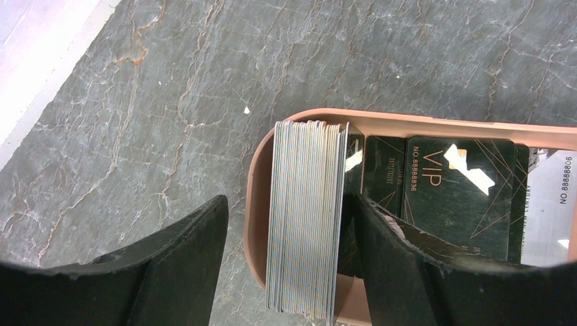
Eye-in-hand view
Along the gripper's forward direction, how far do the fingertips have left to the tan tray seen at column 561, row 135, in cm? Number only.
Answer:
1.6
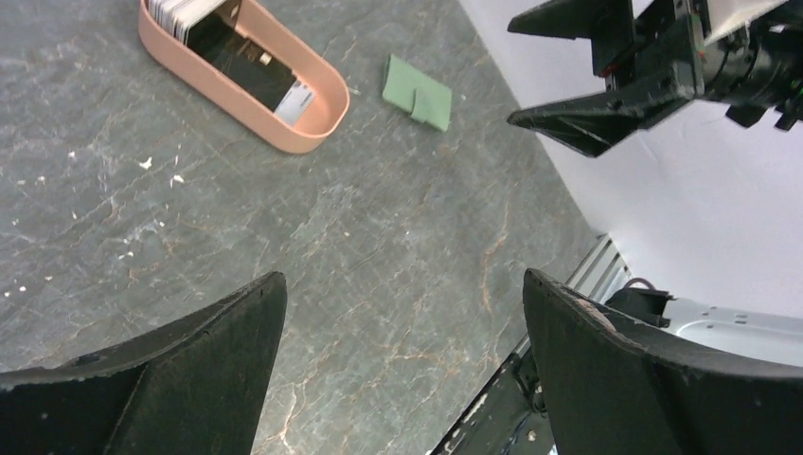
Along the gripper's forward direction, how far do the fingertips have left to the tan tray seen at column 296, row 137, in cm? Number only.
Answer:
22.4
